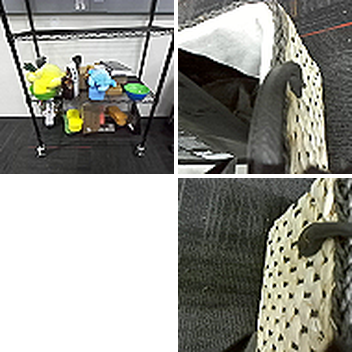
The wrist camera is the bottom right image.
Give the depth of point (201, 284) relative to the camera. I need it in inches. Roughly 9.2 inches
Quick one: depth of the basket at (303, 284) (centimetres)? Roughly 15.6 centimetres
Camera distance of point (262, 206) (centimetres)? Roughly 28.7 centimetres
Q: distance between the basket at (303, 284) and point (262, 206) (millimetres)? Roughly 181 millimetres
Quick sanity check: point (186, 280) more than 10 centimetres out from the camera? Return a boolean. True
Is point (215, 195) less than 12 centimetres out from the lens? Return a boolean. False
